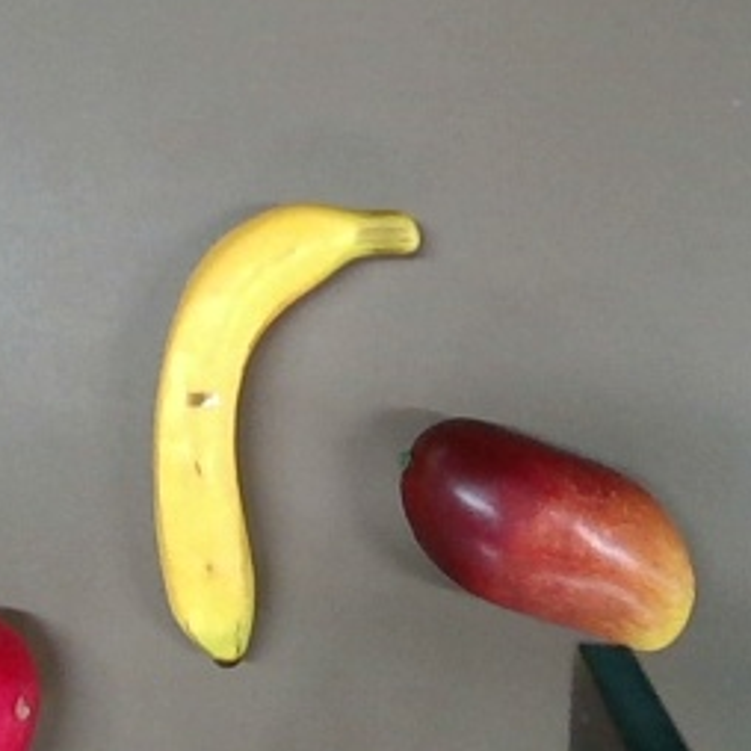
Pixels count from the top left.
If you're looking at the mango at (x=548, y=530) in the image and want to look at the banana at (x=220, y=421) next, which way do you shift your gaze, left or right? left
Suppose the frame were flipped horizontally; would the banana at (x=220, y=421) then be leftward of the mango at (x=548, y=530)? no
